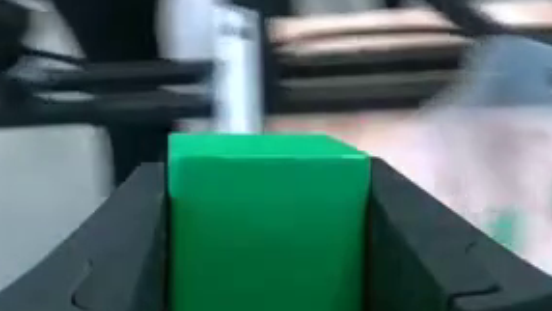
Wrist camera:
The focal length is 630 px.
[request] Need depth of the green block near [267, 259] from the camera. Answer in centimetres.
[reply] 9.3 centimetres
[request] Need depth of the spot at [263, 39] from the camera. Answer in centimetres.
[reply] 49.3 centimetres
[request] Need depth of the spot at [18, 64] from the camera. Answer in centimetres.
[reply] 55.7 centimetres
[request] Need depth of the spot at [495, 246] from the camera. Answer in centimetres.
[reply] 8.1 centimetres
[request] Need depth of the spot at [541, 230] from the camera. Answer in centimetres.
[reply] 43.2 centimetres
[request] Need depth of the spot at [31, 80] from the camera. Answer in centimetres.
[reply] 56.8 centimetres
